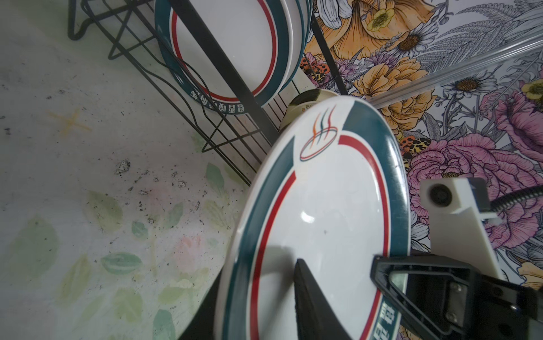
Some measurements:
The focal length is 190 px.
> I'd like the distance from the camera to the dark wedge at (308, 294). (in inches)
About 2.8 inches.
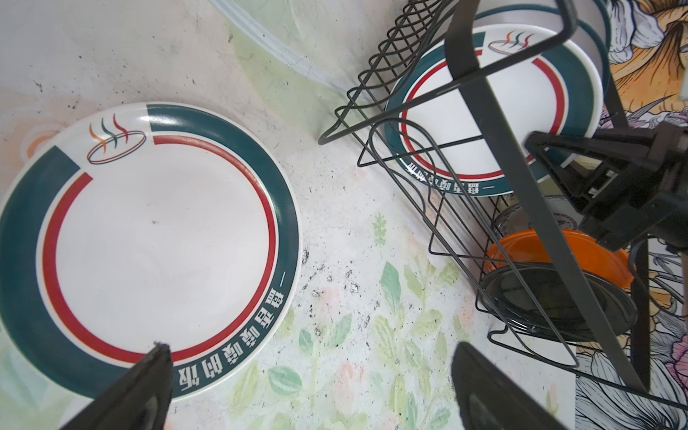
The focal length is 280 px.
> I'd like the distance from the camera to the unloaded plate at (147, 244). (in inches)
About 7.1 inches.
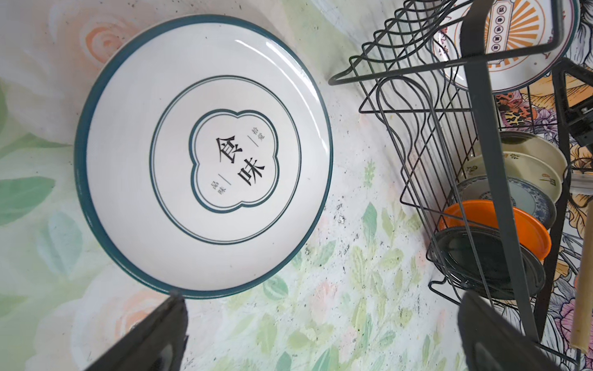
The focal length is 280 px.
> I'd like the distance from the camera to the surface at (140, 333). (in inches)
About 3.3 inches.
